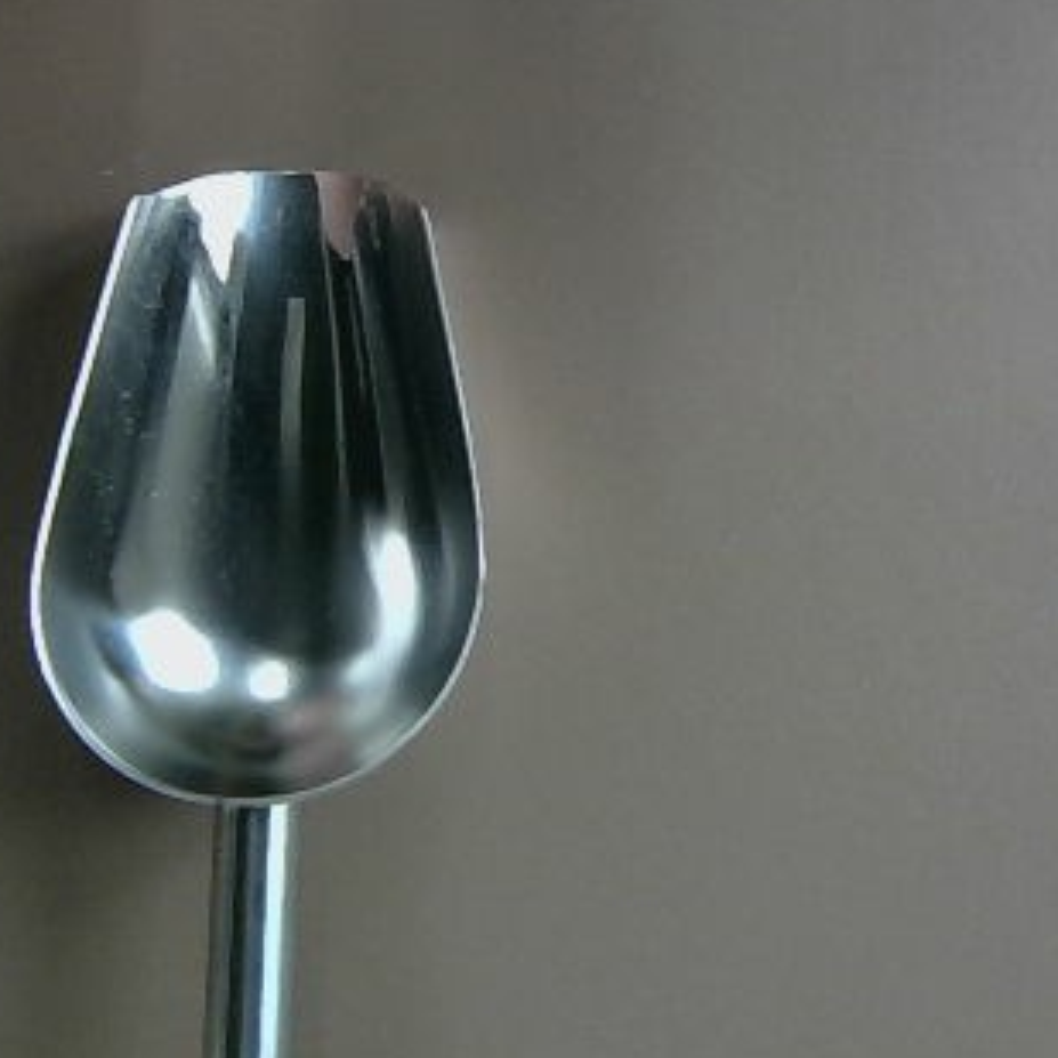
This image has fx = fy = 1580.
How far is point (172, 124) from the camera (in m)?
0.394
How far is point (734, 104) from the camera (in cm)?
40.1
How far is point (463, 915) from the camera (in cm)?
38.6
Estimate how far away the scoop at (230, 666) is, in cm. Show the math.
Real size ≈ 8.9 cm
Edges: (29, 616), (425, 715)
Size in the image = √((425 - 29)² + (715 - 616)²) = 408 px
Distance = focal length · real size / size in the image = 1580 · 8.9 / 408 = 34.5 cm
